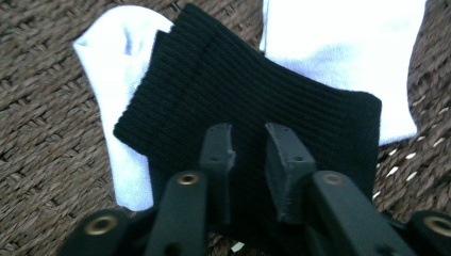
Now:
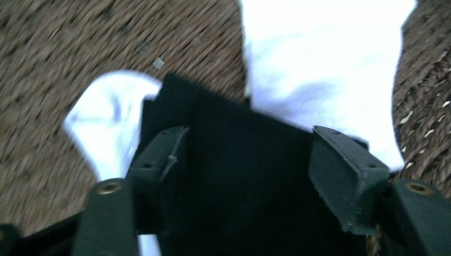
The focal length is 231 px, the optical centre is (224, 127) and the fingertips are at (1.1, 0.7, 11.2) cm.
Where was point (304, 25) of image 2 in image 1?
out of view
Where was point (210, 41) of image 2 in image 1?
out of view
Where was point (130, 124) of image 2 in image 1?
[140, 60]
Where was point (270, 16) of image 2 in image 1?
out of view
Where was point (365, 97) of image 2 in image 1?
[381, 64]
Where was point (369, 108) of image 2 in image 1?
[384, 75]
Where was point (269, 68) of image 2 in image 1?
[286, 23]
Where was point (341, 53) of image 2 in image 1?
[361, 14]
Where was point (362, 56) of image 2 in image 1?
[382, 19]
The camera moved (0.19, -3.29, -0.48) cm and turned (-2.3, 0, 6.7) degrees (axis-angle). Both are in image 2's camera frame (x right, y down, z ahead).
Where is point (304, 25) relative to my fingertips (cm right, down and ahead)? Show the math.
In image 1: out of view, so can't triangulate
Depth by eye ≈ 12.0 cm
Right of the camera = (x - centre x) · depth / focal length = (304 - 224) · 12.0 / 231 = 4.2 cm
Down from the camera = (y - centre y) · depth / focal length = (25 - 127) · 12.0 / 231 = -5.3 cm
Offset = (right, down, depth) - fingertips = (4.2, -5.3, 12.0) - (1.1, 0.7, 11.2) = (3.1, -6.0, 0.8) cm
Between the fingers? no
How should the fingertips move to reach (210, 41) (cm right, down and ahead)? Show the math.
In image 1: out of view, so can't triangulate
Depth by eye ≈ 13.7 cm
Right of the camera = (x - centre x) · depth / focal length = (210 - 224) · 13.7 / 231 = -0.8 cm
Down from the camera = (y - centre y) · depth / focal length = (41 - 127) · 13.7 / 231 = -5.1 cm
Offset = (right, down, depth) - fingertips = (-0.8, -5.1, 13.7) - (1.1, 0.7, 11.2) = (-1.9, -5.8, 2.5) cm
Between the fingers? no
